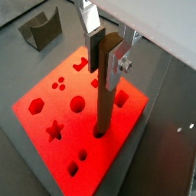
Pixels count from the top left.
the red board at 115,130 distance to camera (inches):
9.8
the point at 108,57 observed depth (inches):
4.8
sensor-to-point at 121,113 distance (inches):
10.4
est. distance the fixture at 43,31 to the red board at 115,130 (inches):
14.5
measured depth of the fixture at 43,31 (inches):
16.7
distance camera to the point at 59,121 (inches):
10.2
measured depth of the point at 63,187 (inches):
8.0
